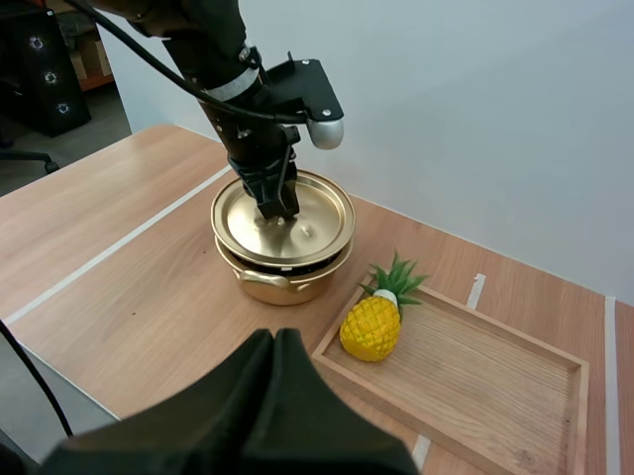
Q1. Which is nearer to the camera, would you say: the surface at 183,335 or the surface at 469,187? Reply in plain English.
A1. The surface at 183,335, by the look of it.

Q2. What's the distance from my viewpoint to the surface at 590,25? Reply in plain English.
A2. The camera is 376 mm from the surface at 590,25.

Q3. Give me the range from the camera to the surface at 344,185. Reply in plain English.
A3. I'd estimate 648 mm.

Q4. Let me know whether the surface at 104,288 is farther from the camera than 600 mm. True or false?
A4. False.

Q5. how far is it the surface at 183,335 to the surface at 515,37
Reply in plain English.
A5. 488 mm

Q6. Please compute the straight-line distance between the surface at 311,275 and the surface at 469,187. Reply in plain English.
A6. Roughly 273 mm.

